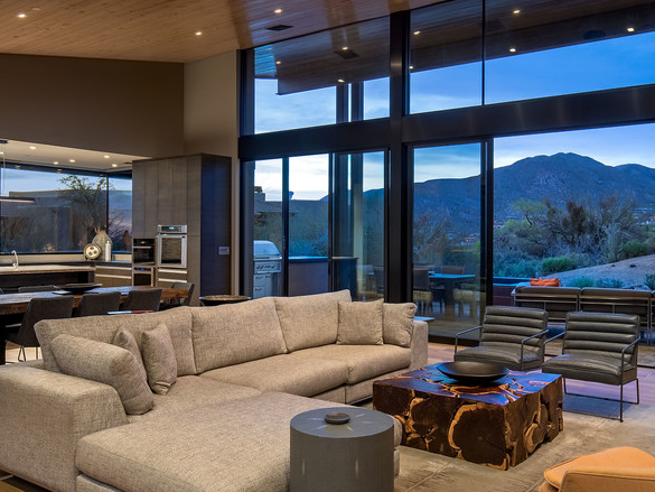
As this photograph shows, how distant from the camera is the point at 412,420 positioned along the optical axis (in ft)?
12.9

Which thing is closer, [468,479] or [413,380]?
[468,479]

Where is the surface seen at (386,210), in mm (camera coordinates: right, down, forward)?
(762, -448, 8228)

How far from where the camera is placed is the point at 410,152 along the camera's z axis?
26.7ft

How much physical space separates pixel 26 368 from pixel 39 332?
0.65ft

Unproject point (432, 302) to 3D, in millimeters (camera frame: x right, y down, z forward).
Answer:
(1308, 695, 7932)

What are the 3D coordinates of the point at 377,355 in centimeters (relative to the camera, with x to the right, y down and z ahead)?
(40, 86, 501)

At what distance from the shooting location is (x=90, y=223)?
1234 cm

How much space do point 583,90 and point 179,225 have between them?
589 centimetres

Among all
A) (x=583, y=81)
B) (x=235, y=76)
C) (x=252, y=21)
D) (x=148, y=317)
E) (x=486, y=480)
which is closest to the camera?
(x=486, y=480)

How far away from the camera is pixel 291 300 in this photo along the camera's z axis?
530 centimetres

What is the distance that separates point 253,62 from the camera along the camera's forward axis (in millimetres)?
9783

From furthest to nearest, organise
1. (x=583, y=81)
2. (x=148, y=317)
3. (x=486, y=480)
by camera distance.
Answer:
1. (x=583, y=81)
2. (x=148, y=317)
3. (x=486, y=480)

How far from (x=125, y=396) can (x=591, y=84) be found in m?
5.64

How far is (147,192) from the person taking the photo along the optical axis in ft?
33.9

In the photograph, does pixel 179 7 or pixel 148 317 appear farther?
pixel 179 7

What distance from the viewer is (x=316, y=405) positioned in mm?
3434

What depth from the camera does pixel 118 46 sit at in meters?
8.93

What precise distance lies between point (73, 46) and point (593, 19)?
20.7 feet

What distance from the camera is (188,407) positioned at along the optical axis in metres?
3.43

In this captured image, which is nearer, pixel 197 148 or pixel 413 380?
pixel 413 380

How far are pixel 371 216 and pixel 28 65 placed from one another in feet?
16.1

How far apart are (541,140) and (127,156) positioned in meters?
6.22
